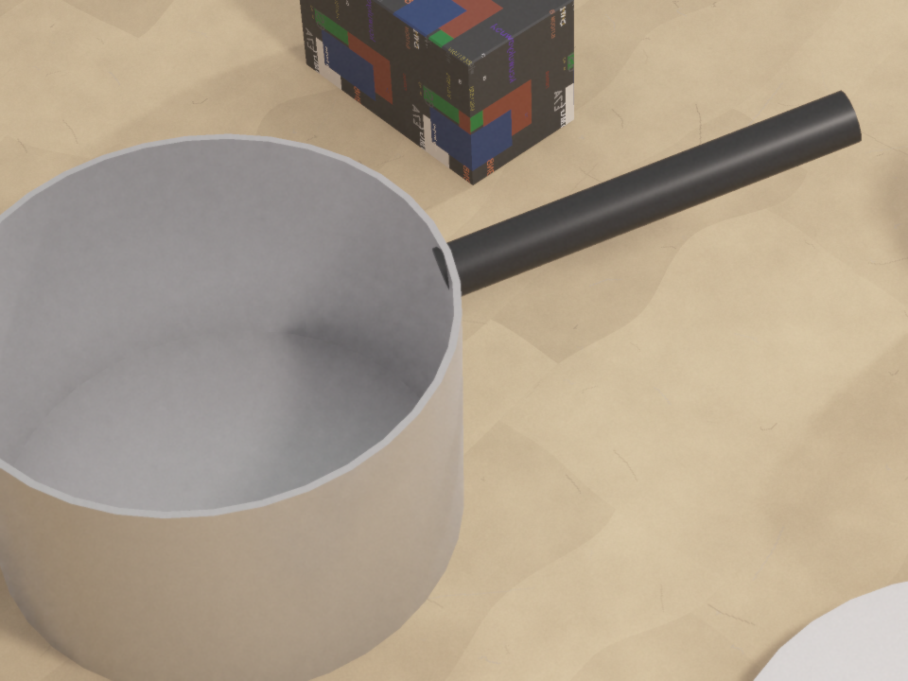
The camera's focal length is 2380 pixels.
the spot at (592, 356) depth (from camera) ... 1036 mm.
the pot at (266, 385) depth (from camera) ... 1025 mm.
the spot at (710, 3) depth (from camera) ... 1196 mm.
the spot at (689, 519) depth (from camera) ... 972 mm.
